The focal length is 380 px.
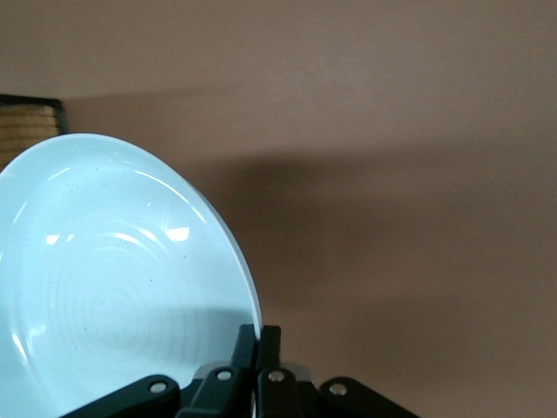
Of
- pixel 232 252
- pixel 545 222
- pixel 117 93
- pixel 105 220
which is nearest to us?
pixel 232 252

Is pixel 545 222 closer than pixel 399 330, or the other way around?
pixel 545 222

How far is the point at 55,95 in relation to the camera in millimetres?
484

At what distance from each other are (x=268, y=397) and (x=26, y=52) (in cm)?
54.6

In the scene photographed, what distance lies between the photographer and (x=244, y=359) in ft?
0.427

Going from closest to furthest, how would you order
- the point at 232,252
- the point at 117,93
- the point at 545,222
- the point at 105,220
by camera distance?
the point at 232,252 → the point at 105,220 → the point at 545,222 → the point at 117,93

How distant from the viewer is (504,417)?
487 mm

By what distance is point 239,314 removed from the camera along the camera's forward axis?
0.169 metres

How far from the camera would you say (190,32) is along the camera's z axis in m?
0.441

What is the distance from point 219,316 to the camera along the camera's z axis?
173 mm

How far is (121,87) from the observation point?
18.45 inches

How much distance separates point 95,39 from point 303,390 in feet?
1.605

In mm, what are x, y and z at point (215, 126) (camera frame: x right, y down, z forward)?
(-77, -100, 461)

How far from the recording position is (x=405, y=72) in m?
0.413

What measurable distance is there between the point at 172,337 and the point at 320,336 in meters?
0.354

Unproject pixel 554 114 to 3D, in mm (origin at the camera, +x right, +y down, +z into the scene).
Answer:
(300, -103, 398)

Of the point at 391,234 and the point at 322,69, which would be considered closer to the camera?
the point at 322,69

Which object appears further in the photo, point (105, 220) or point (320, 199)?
point (320, 199)

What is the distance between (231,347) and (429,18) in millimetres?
395

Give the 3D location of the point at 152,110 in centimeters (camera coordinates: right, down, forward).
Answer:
(-15.6, -12.2, 46.9)

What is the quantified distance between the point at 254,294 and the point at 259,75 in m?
0.343

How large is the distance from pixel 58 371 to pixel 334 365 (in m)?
0.385

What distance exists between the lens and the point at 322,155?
1.472ft
